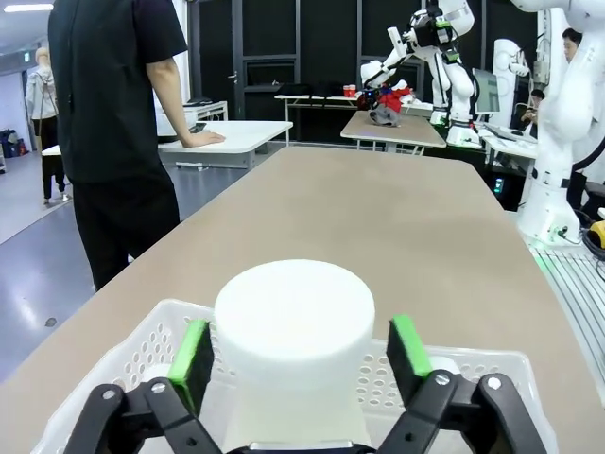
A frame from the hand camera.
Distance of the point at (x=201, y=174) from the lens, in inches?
about 157.0in
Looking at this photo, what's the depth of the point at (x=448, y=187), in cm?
about 74.4cm
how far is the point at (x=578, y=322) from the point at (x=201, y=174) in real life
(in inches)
about 157.4in
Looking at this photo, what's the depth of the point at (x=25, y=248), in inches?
about 90.3in
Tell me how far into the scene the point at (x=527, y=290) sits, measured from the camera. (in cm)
about 38.5cm
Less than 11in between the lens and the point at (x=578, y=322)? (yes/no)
no
